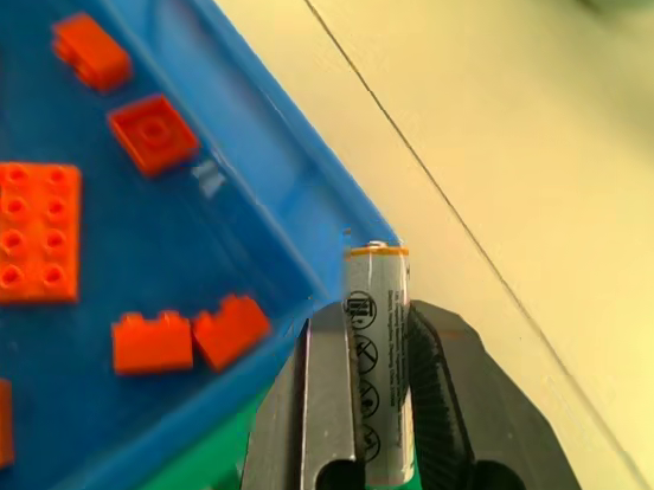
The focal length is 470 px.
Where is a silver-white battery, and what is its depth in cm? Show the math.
Position in the image: (374, 362)
Edges: (376, 243), (383, 486)
Apparent span = √((383 − 376)² + (486 − 243)²) = 243 px
Physical span ≈ 4.9 cm
Depth = focal length × physical span ÷ apparent span = 470 × 4.9 ÷ 243 = 9.5 cm
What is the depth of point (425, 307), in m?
0.093
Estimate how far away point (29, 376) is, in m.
0.178
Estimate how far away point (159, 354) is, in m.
0.184
